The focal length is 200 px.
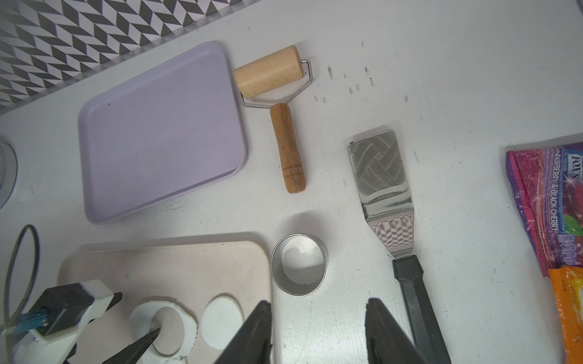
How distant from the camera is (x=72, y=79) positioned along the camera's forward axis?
42.9 cm

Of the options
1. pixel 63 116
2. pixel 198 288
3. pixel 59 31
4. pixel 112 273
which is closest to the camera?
pixel 198 288

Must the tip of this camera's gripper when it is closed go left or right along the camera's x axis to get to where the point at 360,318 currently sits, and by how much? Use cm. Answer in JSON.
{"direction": "right", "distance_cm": 6.9}

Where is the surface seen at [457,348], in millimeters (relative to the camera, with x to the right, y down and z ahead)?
(176, 169, 228)

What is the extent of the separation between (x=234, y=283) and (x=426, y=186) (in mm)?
282

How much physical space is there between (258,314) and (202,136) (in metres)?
0.310

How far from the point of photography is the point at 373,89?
284 millimetres

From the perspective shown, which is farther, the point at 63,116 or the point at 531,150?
the point at 63,116

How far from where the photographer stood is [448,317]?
233 mm

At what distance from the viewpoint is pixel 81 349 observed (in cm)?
32.0

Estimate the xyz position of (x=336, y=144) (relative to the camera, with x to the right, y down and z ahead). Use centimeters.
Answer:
(5.2, -5.5, 28.2)

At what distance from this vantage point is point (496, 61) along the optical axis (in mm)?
259

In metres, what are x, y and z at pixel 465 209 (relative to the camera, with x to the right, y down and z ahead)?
(0.196, 0.024, 0.241)

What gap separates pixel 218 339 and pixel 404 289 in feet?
0.825

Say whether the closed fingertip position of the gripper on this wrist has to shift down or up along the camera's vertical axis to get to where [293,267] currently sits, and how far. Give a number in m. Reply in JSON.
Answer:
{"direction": "down", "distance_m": 0.049}

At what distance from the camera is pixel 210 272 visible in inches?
11.55

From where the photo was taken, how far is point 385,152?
0.862 feet

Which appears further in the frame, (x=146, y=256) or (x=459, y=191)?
(x=146, y=256)

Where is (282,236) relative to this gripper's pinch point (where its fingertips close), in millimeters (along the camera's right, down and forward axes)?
(-29, 13, 186)

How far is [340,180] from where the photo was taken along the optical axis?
0.901 ft

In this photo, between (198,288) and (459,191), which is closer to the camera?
(459,191)

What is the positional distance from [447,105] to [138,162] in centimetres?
47.3

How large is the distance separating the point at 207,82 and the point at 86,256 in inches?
13.28

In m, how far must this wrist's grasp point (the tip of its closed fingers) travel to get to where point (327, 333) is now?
0.203

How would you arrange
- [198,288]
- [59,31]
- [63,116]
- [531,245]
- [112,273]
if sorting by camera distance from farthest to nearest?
[63,116], [59,31], [112,273], [198,288], [531,245]

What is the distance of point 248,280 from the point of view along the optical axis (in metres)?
0.282

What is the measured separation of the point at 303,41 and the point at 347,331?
38.8 centimetres
